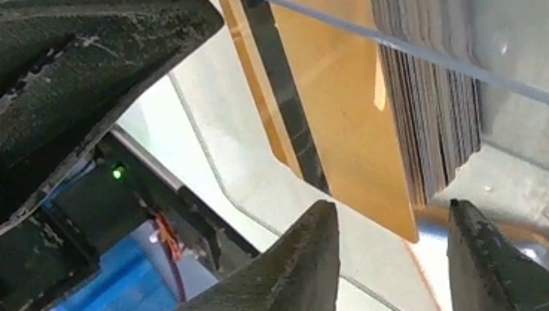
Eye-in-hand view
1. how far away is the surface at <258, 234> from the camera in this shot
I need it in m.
About 0.447 m
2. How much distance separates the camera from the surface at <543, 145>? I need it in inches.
About 6.9 in
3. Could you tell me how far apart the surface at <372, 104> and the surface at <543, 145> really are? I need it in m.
About 0.058 m
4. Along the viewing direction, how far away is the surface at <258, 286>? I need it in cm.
About 9.5 cm
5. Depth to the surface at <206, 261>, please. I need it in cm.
About 55.5 cm
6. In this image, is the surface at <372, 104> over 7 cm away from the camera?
Yes
